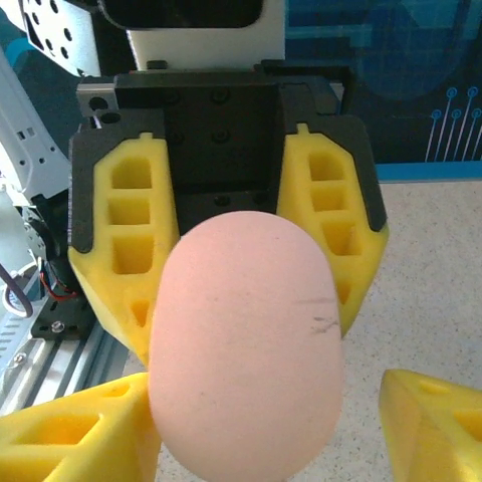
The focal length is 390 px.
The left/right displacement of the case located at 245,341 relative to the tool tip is 0.5 cm to the left.
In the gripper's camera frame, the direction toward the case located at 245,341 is up.
